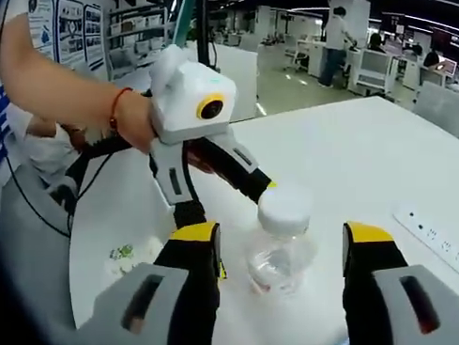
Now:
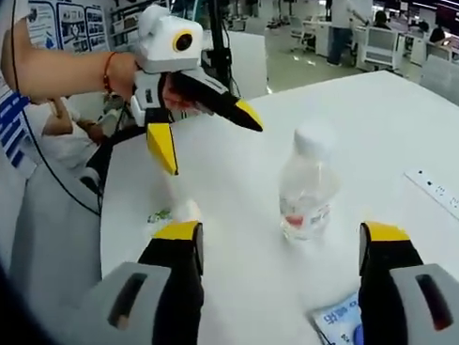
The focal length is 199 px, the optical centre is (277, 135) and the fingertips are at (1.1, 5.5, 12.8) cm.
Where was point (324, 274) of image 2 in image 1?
[298, 331]
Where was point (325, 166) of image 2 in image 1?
[299, 240]
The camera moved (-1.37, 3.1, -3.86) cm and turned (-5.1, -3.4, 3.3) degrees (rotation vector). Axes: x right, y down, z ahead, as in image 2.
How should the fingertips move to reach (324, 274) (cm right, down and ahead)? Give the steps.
Same point in image 1: (298, 331)
Lens distortion: too large to triangulate
Depth: about 19.9 cm
Right of the camera: about 5.9 cm
Down from the camera: about 17.5 cm
From the fingertips = (right, down, depth) - fingertips = (5.9, 17.5, 19.9) - (1.1, 5.5, 12.8) = (4.8, 12.0, 7.1) cm
If I closed now, would that point be between the fingertips? no
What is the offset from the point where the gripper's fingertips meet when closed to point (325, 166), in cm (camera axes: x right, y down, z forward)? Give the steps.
Same point in image 1: (299, 240)
Lens distortion: too large to triangulate
Depth: about 15.9 cm
Right of the camera = (x - centre x) * depth / focal length = (325 - 277) * 15.9 / 199 = 3.8 cm
Down from the camera = (y - centre y) * depth / focal length = (166 - 135) * 15.9 / 199 = 2.5 cm
From the fingertips = (right, down, depth) - fingertips = (3.8, 2.5, 15.9) - (1.1, 5.5, 12.8) = (2.7, -3.0, 3.1) cm
If I closed now, would that point be between the fingertips? no
